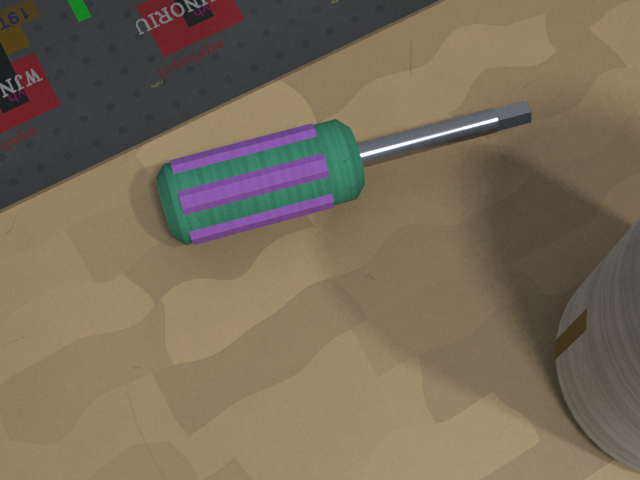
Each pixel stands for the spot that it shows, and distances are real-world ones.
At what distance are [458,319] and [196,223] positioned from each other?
0.076 metres

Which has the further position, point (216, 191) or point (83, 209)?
point (83, 209)

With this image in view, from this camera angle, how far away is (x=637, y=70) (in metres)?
0.304

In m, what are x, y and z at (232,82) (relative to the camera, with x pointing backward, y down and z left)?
(-1.265, -0.196, 0.109)

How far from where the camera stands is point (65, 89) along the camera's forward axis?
4.140 feet

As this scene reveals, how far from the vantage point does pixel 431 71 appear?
0.303 metres

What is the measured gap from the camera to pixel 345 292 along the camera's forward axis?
0.281 meters

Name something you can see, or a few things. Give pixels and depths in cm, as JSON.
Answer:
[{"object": "screwdriver", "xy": [298, 171], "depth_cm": 26.7}]

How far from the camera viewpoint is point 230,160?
26.9 cm

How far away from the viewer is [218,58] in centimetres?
127.6

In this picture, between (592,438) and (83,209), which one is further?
(83,209)

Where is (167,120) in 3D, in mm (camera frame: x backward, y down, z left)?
(-1248, -147, 187)

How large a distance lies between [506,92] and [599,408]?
0.103 metres

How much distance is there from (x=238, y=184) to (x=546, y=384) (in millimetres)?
98

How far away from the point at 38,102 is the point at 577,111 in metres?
1.054

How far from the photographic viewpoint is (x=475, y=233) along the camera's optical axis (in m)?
0.287

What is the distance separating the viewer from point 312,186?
27.0cm
